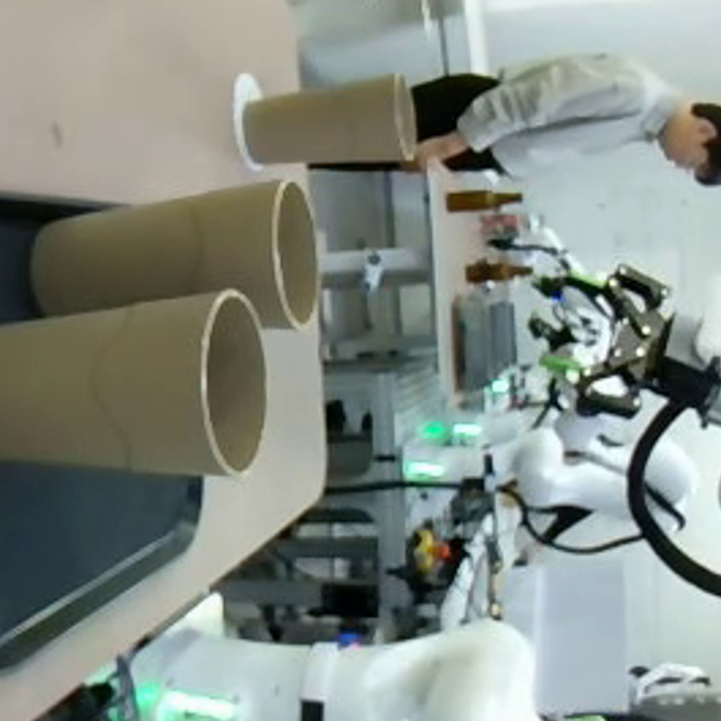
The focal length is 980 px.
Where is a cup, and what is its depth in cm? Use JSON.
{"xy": [246, 240], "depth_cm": 51.7}
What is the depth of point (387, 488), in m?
2.417
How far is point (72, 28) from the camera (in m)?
0.621
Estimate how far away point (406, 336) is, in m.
3.144
